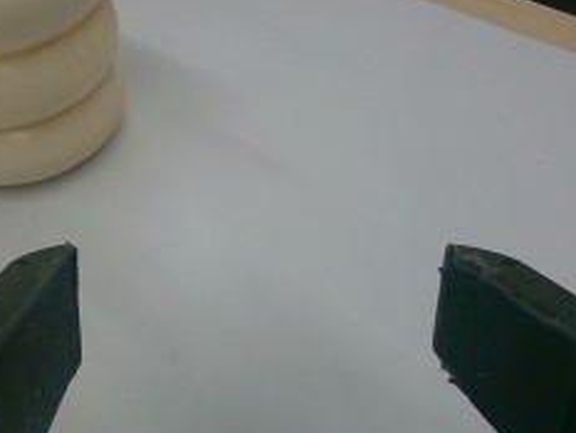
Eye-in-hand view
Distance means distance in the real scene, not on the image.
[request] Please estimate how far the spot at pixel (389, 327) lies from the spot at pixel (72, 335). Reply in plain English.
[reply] 14.7 centimeters or so.
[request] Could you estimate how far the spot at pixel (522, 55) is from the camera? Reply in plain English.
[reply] Approximately 35.2 centimeters.
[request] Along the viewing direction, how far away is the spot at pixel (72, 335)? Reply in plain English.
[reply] Around 9.1 centimeters.
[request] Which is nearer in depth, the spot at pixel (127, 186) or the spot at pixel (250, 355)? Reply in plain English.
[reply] The spot at pixel (250, 355) is closest.
